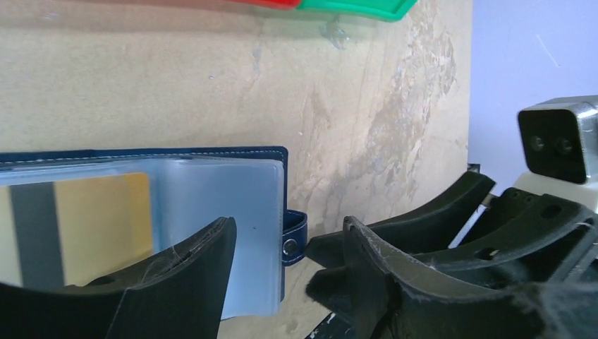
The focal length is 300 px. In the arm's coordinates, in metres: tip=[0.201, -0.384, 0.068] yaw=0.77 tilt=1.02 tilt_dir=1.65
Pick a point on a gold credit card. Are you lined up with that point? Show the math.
Gold credit card: at (75, 222)
Where the gripper would land if lowered vertically: (267, 217)
Error right in the picture ≈ -0.077 m
Error up in the picture ≈ 0.007 m
Picture right, in the arm's axes = (cos(yaw), sin(yaw)) = (cos(0.77), sin(0.77)) = (0.718, 0.696)
Picture up, in the arm's axes = (-sin(yaw), cos(yaw)) = (-0.696, 0.718)
Move = error right * picture right + error up * picture up = -0.077 * (0.718, 0.696) + 0.007 * (-0.696, 0.718) = (-0.060, -0.049) m
Goal = tip + move = (0.201, -0.384) + (-0.060, -0.049) = (0.141, -0.433) m
Distance to move = sqrt((-0.060)^2 + (-0.049)^2) = 0.077 m
Lined up (within 0.02 m)? 0.077 >= 0.02, so no
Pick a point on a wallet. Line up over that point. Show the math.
Wallet: at (102, 206)
Where the gripper would land if lowered vertically: (267, 217)
Error right in the picture ≈ -0.067 m
Error up in the picture ≈ 0.012 m
Picture right, in the arm's axes = (cos(yaw), sin(yaw)) = (cos(0.77), sin(0.77)) = (0.718, 0.696)
Picture up, in the arm's axes = (-sin(yaw), cos(yaw)) = (-0.696, 0.718)
Move = error right * picture right + error up * picture up = -0.067 * (0.718, 0.696) + 0.012 * (-0.696, 0.718) = (-0.056, -0.038) m
Goal = tip + move = (0.201, -0.384) + (-0.056, -0.038) = (0.145, -0.422) m
Distance to move = sqrt((-0.056)^2 + (-0.038)^2) = 0.068 m
Lined up before moving (within 0.02 m)? 0.068 >= 0.02, so no
